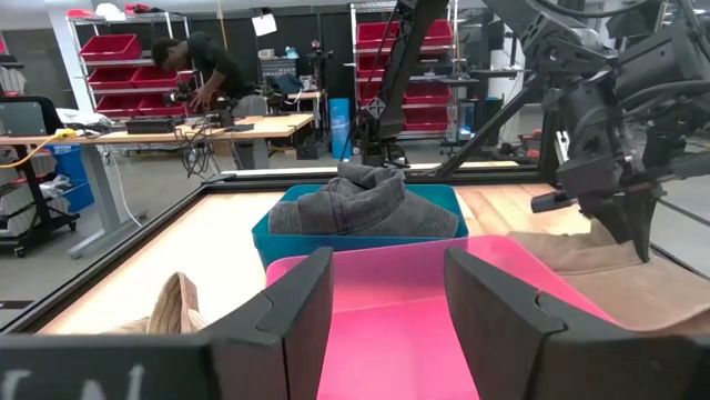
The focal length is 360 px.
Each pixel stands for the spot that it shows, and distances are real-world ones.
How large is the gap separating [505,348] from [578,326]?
1.5 centimetres

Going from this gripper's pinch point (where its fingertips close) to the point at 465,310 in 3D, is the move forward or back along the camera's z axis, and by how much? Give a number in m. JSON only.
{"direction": "back", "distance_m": 0.021}

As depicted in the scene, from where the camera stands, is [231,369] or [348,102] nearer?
[231,369]

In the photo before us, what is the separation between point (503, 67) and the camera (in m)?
3.817

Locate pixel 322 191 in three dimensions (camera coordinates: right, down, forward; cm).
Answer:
(-4.4, -1.5, 43.9)

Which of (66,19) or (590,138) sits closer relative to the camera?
(590,138)

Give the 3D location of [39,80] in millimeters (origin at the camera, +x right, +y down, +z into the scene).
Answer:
(-3932, -1517, 4386)

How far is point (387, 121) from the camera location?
699 millimetres

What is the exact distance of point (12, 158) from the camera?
98.81 inches

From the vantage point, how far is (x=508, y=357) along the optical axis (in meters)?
0.070

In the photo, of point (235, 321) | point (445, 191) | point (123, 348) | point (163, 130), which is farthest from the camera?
point (163, 130)

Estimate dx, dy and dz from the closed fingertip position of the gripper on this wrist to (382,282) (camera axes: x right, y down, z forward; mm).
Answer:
(16, 68, 285)

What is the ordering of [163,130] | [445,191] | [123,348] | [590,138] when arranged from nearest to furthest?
[123,348], [590,138], [445,191], [163,130]

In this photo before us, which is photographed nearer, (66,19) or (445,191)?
(445,191)

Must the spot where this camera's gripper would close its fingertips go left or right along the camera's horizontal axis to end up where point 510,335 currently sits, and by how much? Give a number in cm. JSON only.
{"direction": "right", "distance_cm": 1.9}

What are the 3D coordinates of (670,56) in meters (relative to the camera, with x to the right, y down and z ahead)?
(0.304, -0.143, 0.345)

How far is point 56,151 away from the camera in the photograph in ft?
10.296

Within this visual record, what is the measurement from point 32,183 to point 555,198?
361.3 cm

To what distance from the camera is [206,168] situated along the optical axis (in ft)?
7.572

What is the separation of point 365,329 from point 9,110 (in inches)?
121.92

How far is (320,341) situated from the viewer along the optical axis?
0.087 m

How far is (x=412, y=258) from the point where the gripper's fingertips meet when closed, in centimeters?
28.8

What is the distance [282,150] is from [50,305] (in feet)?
9.664

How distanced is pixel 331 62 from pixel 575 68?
474.8 cm

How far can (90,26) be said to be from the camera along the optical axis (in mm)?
4403

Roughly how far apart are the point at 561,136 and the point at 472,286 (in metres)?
0.751

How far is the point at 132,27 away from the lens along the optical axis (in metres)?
4.426
